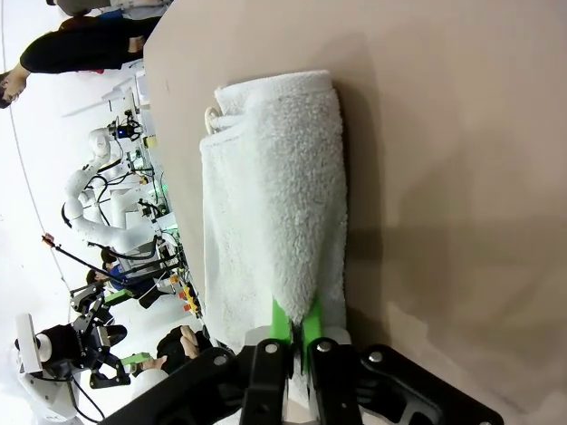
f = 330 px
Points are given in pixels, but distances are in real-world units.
The straight-line distance between point (307, 280) and point (4, 251) is 565.9 centimetres.
The camera depth at point (4, 251) is 372.8 centimetres.
A straight line from point (485, 158) to point (32, 275) would be 571.0 centimetres long.
Behind point (333, 148), at a greater camera distance, sits point (51, 104), by 353.9 centimetres.
The distance separating point (216, 367) and point (333, 148) is roughly 8.7 centimetres.
